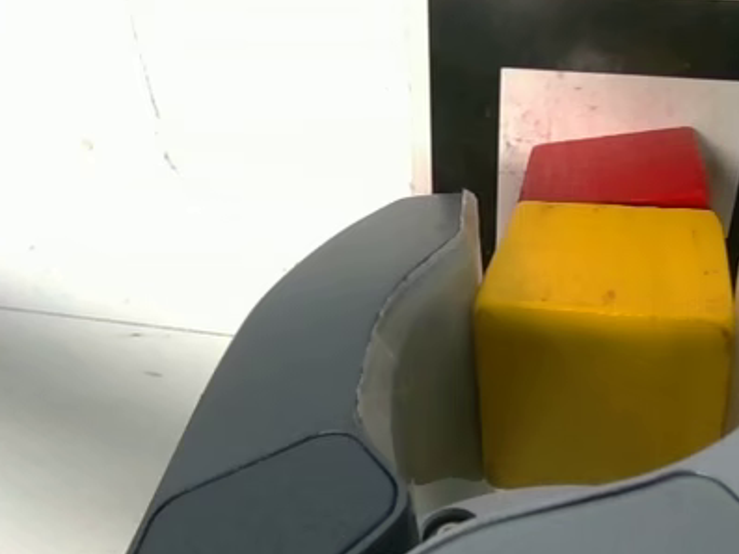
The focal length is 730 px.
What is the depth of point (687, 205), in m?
0.145
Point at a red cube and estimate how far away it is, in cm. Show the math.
Location: (644, 166)
Endpoints: (527, 168), (702, 168)
Apparent size = 702 − 527 = 175 px
Real size ≈ 3.9 cm
Depth = focal length × real size ÷ apparent size = 730 × 3.9 ÷ 175 = 16.3 cm
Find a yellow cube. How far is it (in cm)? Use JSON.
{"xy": [607, 383], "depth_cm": 11.4}
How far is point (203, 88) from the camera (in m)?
0.195
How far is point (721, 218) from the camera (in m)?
0.189
